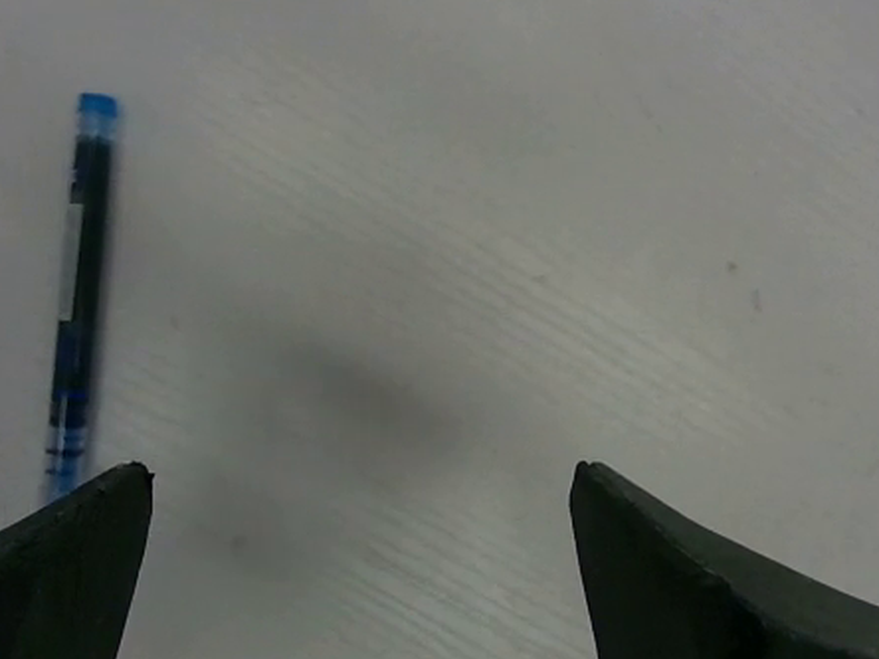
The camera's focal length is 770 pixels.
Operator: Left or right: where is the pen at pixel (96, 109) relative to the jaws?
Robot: left
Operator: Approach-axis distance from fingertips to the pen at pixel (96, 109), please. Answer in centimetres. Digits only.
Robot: 9.9
